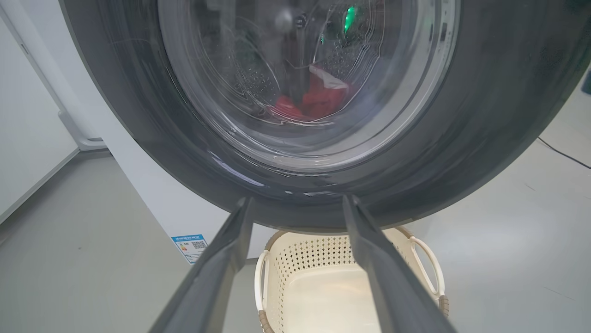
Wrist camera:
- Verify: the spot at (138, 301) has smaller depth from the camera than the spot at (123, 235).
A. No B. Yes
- B
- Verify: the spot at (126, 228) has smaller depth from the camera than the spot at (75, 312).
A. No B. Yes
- A
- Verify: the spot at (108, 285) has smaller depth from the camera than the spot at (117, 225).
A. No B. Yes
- B
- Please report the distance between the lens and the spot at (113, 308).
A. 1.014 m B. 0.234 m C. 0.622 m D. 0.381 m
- D
